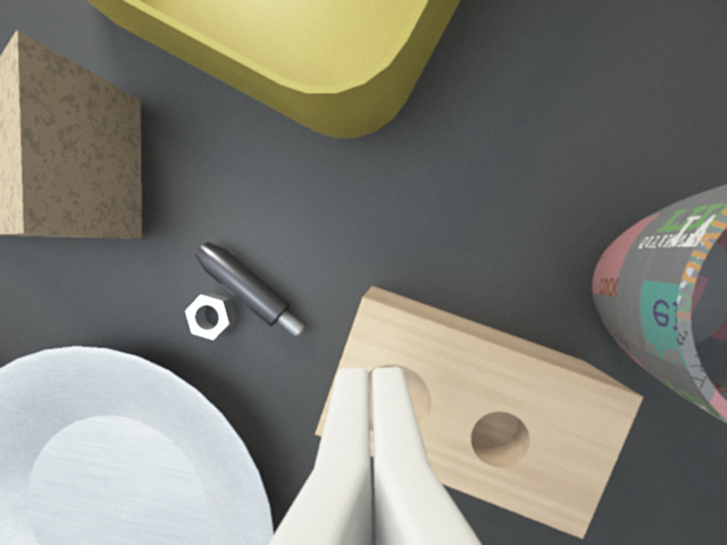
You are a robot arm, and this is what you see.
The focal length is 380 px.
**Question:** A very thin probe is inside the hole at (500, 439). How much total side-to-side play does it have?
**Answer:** approx. 2 cm

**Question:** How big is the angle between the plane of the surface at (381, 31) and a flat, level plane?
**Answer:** approx. 0°

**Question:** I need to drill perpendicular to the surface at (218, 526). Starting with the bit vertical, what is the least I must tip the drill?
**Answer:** approx. 28°

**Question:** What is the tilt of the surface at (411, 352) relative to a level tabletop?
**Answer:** approx. 0°

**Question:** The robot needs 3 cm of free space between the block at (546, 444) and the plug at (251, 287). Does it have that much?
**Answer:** no

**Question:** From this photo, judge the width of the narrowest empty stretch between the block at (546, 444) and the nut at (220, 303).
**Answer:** approx. 5 cm

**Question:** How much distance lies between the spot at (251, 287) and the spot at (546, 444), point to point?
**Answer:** approx. 11 cm

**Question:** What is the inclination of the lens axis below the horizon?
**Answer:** approx. 83°

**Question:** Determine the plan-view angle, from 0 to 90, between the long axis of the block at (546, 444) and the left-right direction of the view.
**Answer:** approx. 19°

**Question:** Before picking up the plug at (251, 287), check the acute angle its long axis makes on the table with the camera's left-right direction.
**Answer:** approx. 39°

